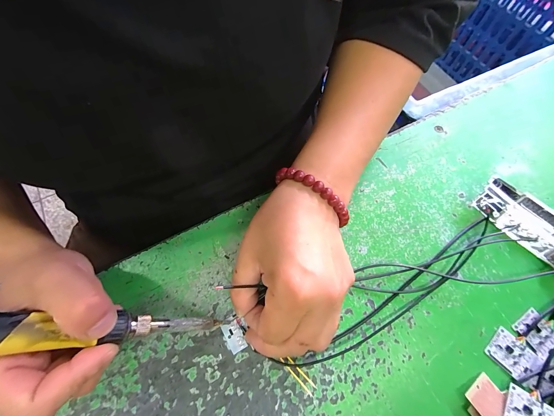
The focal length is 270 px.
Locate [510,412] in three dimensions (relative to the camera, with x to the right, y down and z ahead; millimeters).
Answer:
(155, 136, 175)

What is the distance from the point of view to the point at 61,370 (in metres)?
0.134

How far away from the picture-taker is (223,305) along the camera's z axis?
0.211 meters

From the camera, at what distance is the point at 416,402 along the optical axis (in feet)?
0.599

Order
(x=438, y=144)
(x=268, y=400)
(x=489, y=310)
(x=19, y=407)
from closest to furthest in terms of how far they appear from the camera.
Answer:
(x=19, y=407), (x=268, y=400), (x=489, y=310), (x=438, y=144)

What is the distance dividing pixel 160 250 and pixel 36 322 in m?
0.098

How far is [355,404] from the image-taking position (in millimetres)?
183

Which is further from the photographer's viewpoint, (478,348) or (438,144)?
(438,144)

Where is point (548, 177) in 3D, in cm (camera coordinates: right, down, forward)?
(26.8, -3.0, 26.1)

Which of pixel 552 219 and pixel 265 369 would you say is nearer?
pixel 265 369

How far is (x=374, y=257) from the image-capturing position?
225 mm

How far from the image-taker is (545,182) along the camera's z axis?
0.853ft

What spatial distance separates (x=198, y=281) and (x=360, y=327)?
133 mm

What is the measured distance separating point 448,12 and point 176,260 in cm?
29.4

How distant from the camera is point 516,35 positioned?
715 mm

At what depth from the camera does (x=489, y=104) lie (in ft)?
0.982

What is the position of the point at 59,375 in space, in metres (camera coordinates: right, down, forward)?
(-0.108, 0.083, 0.132)

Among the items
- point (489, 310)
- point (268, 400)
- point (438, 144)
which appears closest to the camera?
point (268, 400)

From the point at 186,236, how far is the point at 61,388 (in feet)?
0.408

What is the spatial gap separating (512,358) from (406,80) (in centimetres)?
22.6

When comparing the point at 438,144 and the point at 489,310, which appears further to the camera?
the point at 438,144

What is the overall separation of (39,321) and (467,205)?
12.62 inches

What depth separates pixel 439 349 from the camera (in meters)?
0.196
